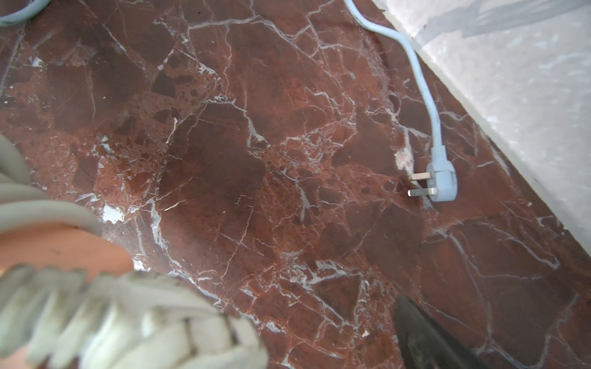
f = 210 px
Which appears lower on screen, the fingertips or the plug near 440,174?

the fingertips

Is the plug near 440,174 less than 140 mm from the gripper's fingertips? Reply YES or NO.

NO

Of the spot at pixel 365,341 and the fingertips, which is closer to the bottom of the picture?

the spot at pixel 365,341

